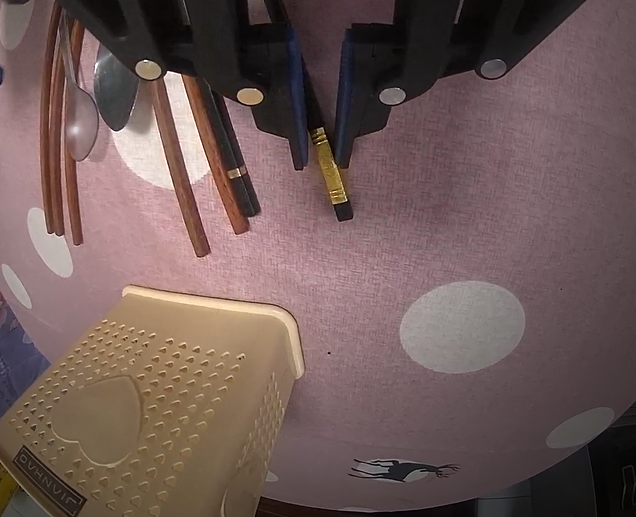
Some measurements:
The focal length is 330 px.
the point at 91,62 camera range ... 125 mm.
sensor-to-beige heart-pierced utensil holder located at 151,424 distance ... 114 mm.
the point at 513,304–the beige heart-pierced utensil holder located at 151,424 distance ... 179 mm.
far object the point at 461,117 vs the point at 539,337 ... The point at 539,337.
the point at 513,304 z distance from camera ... 146 mm.
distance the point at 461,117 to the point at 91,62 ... 189 mm.
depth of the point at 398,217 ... 137 mm.
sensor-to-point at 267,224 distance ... 154 mm.
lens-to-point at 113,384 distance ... 131 mm.
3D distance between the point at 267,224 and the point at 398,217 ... 61 mm.
